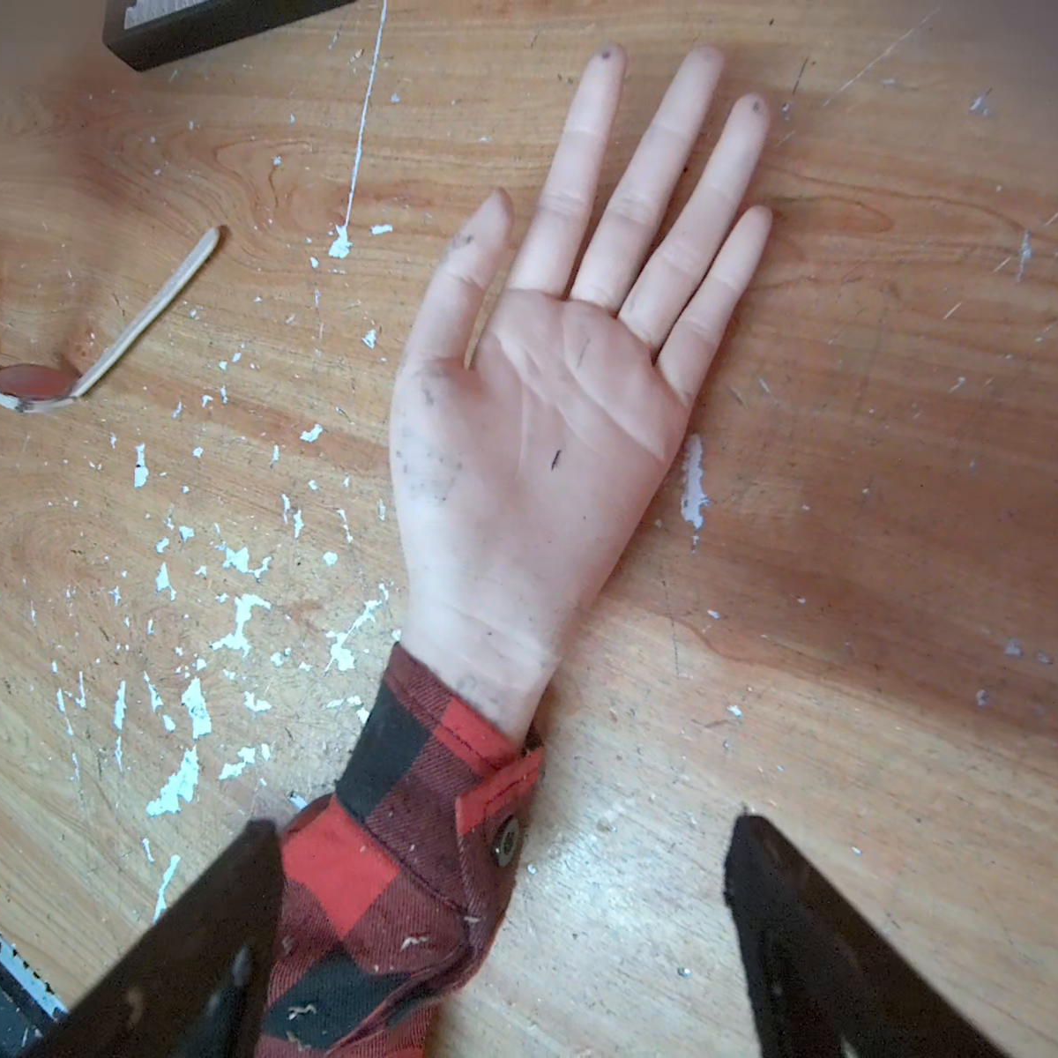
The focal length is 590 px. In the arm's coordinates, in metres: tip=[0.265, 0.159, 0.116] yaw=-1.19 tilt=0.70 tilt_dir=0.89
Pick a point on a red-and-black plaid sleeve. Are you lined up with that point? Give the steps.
Red-and-black plaid sleeve: pixel (403, 850)
Spot straight below the gripper: (631, 727)
Offset right in the picture ≈ -0.052 m
Offset up in the picture ≈ -0.025 m
Picture right, in the arm's axes = (cos(yaw), sin(yaw)) = (cos(-1.19), sin(-1.19)) = (0.372, -0.928)
Picture up, in the arm's axes = (-sin(yaw), cos(yaw)) = (0.928, 0.372)
Move = offset right × picture right + offset up × picture up = -0.052 × (0.372, -0.928) + (-0.025) × (0.928, 0.372) = (-0.043, 0.039) m
Goal = tip + move = (0.265, 0.159) + (-0.043, 0.039) = (0.222, 0.198) m
Length of the move = √((-0.043)² + 0.039²) = 0.058 m
Lined up (within 0.02 m)? 0.058 ≥ 0.02, so no
